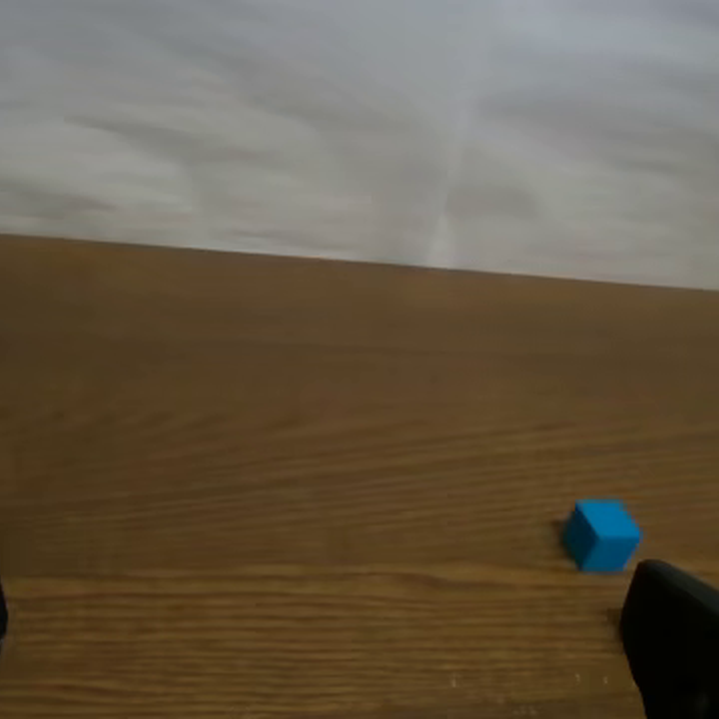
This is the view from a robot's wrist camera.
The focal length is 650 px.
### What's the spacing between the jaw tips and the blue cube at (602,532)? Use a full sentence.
The distance from the fingertips to the blue cube at (602,532) is 0.294 metres.

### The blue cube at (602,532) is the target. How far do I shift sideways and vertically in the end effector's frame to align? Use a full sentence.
It's 0.143 metres right and 0.158 metres down in the gripper's frame.

